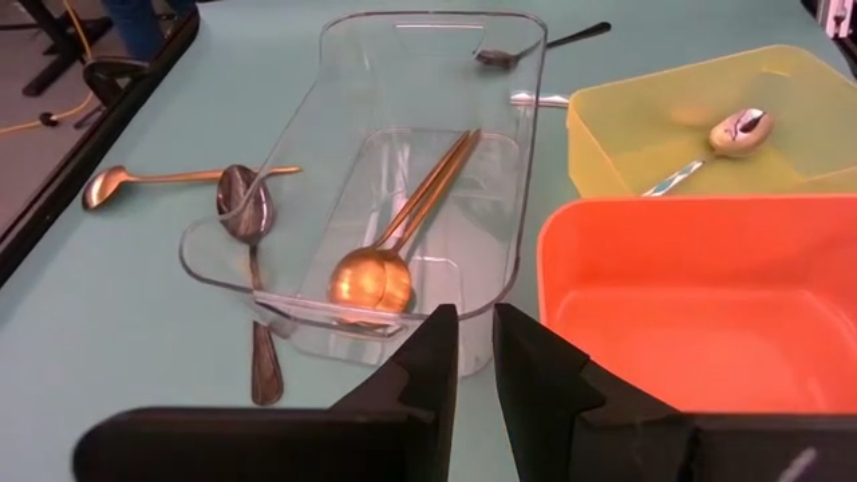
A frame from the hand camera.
Q1. If something is placed just right of the silver spoon at (739, 134) in the picture, is it on the side of the silver spoon at (739, 134) that faces the copper spoon at (102, 186)?
(A) yes
(B) no
A1. B

Q2. If the copper spoon at (102, 186) and the silver spoon at (739, 134) swapped places, which way would the copper spoon at (102, 186) have to move across the image, right or left?
(A) right
(B) left
A2. A

Q3. If the screen darkens row by row starting at the bottom, which of the dark spoon at (501, 59) or the silver spoon at (739, 134) goes dark first?
(A) the dark spoon
(B) the silver spoon
A3. B

